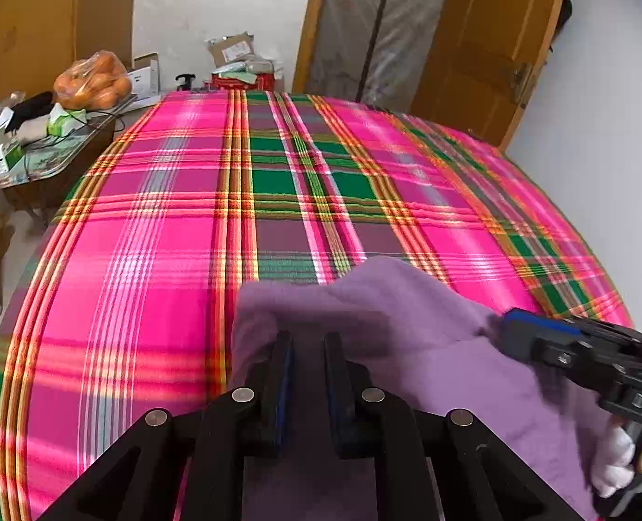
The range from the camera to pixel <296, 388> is 0.11 m.
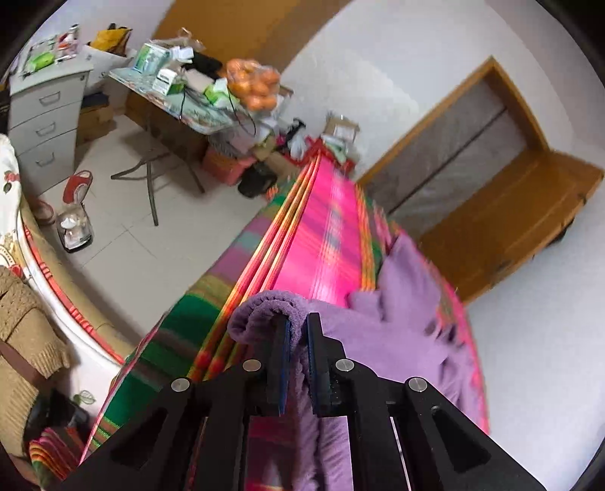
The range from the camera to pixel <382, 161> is 1.49 m.
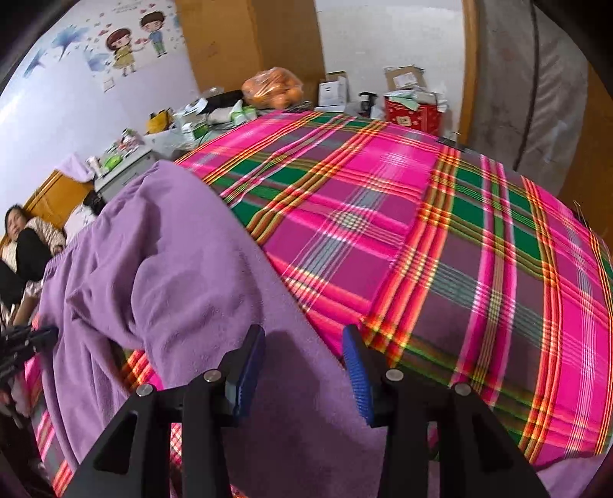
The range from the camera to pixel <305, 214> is 0.21 m.
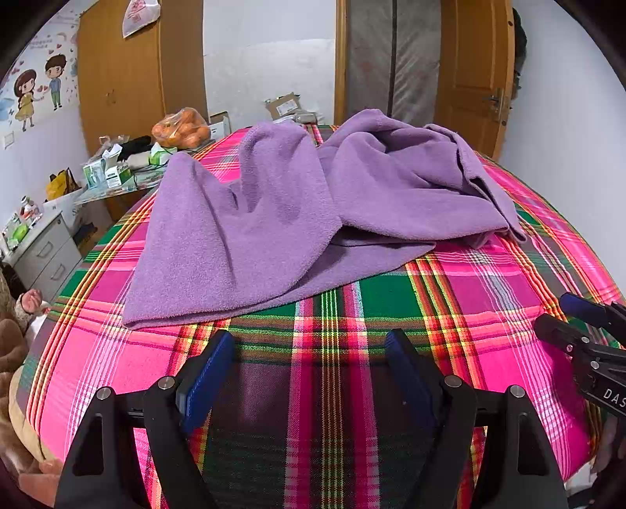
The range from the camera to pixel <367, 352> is 0.12 m.
